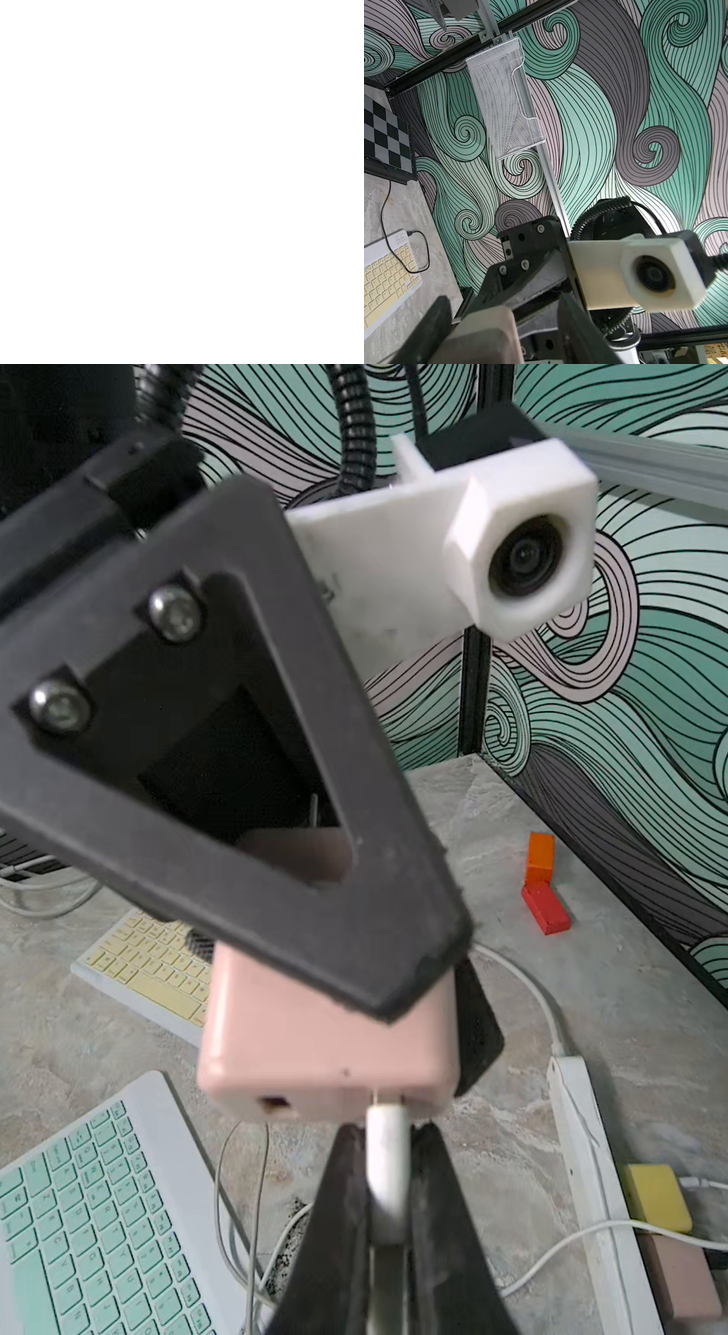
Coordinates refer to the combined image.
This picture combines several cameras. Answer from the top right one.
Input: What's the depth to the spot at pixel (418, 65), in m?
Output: The camera is 0.582 meters from the spot at pixel (418, 65).
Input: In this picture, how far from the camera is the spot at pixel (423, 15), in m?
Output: The depth is 0.431 meters.
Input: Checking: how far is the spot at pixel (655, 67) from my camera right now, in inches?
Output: The depth is 25.4 inches.
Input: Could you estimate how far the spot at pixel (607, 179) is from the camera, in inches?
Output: Close to 27.3 inches.
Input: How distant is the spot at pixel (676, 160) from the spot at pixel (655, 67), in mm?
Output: Best guess: 252 millimeters.
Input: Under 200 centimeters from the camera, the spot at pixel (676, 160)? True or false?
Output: true
